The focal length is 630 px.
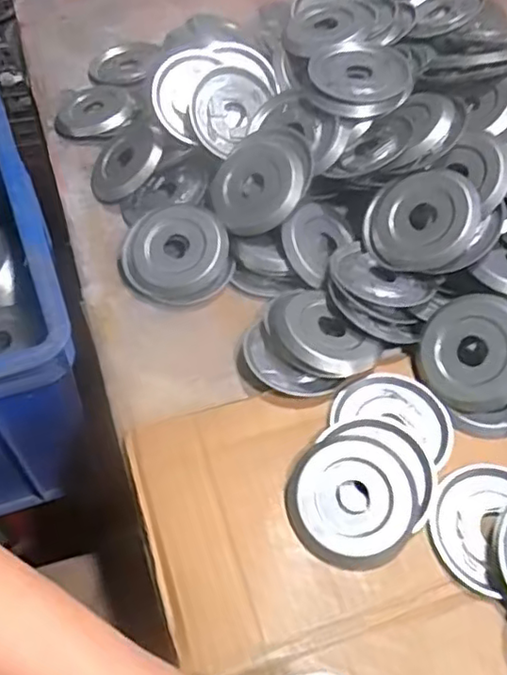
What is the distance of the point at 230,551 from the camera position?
42.2cm

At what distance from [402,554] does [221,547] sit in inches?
4.69

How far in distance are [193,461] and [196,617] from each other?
3.98 inches

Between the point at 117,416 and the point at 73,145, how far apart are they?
1.080ft

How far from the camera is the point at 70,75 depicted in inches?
28.69

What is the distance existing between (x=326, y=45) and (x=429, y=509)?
425 millimetres

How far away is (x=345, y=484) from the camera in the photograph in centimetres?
43.1

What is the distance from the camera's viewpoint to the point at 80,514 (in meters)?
0.70

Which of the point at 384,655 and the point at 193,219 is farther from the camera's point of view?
the point at 193,219

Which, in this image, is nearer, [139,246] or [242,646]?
[242,646]

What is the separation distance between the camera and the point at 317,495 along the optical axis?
0.43 metres

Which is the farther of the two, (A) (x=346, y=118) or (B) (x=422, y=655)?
(A) (x=346, y=118)

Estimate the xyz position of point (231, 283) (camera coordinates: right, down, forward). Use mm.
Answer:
(-19, -47, 545)

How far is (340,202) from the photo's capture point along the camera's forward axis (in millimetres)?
618

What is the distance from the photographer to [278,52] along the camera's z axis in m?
0.62

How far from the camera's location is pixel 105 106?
26.25 inches

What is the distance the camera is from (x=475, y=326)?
47.1 cm

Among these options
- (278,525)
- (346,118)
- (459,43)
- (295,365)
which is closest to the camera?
(278,525)

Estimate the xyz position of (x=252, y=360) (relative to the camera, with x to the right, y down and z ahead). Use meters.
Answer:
(-0.001, 0.017, 0.490)

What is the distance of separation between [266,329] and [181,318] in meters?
0.08

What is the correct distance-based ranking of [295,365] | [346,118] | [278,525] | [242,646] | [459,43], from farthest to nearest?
[459,43], [346,118], [295,365], [278,525], [242,646]

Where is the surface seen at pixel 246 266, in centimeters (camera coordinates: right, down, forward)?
(-0.6, -6.1, 54.5)

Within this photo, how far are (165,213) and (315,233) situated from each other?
0.432 feet
